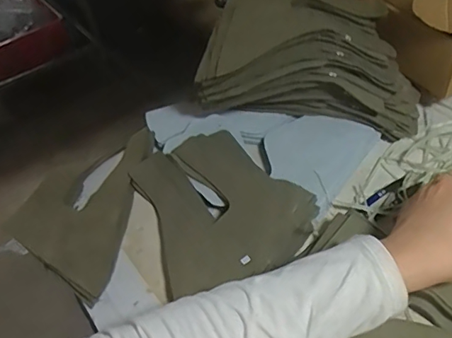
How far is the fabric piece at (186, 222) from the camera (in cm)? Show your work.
Edge pixels: (160, 243), (314, 196)
Physical size ≈ 15.8 cm
Size in pixels = sqrt((314 - 160)^2 + (243 - 196)^2) = 161 px
Focal length ≈ 480 px
Depth = focal length * physical size / size in pixels = 480 * 15.8 / 161 = 47.1 cm
